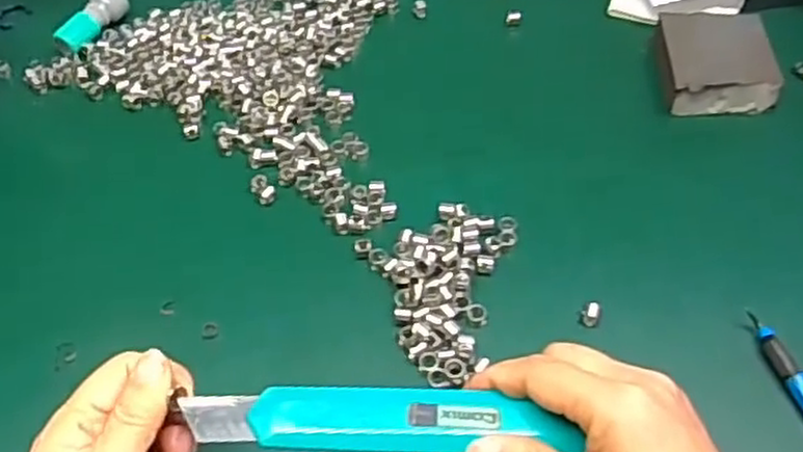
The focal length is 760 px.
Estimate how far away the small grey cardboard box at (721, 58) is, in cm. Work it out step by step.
Edges: (664, 66), (779, 67)
Actual span ≈ 7.7 cm
Span in the image = √((779 - 664)² + (67 - 66)²) = 115 px
Distance from the camera = focal length × actual span / span in the image = 760 × 7.7 / 115 = 50.9 cm
